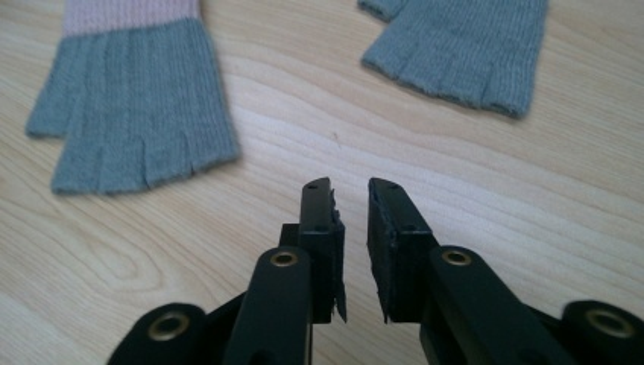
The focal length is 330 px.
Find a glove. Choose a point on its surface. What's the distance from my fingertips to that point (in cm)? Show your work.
Where the fingertips would meet: pixel (347, 201), depth ≈ 11.2 cm
Glove: pixel (454, 49), depth ≈ 18.6 cm
Forward = object depth − fingertip depth = 18.6 − 11.2 = 7.4 cm
Right of the fingertips ≈ 6.7 cm
Down from the fingertips ≈ -8.1 cm
Straight-line distance = √(forward² + right² + down²) = √(7.4² + 6.7² + (-8.1)²) = 12.9 cm
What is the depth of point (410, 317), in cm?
7.8
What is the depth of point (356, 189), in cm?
16.2
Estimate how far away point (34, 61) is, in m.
0.206
